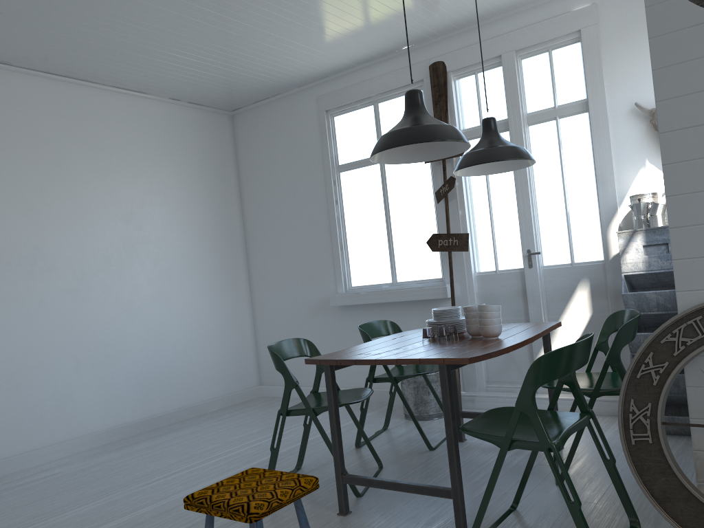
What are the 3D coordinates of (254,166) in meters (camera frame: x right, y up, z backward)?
(-1.23, 1.37, -7.67)

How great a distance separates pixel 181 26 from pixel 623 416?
455 centimetres

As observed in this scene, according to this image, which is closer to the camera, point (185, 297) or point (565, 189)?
point (565, 189)

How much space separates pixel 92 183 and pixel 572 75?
474 centimetres

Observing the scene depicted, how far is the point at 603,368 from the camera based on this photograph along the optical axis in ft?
11.8

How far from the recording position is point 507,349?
131 inches

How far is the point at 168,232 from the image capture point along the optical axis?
6.91m

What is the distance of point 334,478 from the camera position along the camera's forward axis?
428cm

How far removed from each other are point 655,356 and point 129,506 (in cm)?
341

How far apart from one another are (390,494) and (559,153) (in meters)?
3.38

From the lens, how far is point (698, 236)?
109 inches

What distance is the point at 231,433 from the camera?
234 inches

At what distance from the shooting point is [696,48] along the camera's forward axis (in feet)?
8.96

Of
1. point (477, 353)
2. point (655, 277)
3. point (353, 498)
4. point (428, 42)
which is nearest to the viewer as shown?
point (477, 353)

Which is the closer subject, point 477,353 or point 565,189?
point 477,353

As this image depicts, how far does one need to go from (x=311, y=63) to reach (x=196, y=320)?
317cm

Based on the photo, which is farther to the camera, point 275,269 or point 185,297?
point 275,269

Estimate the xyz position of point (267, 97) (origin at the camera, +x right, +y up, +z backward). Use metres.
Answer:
(-1.03, 2.16, -7.43)

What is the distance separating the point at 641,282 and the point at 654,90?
215 cm

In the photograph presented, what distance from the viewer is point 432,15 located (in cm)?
552

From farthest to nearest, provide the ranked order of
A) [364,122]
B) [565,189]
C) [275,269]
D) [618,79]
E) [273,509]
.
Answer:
[275,269] > [364,122] > [565,189] > [618,79] > [273,509]

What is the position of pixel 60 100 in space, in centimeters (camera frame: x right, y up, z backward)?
(-288, 172, -602)

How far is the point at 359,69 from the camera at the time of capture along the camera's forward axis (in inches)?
261
